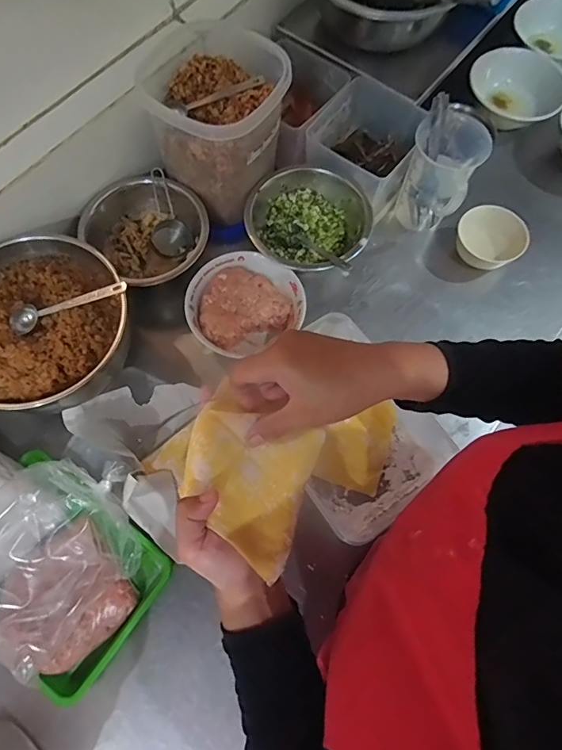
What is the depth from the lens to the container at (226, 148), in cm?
59.2
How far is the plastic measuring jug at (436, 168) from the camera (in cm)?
60.8
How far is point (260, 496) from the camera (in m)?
0.336
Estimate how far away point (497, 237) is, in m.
0.594
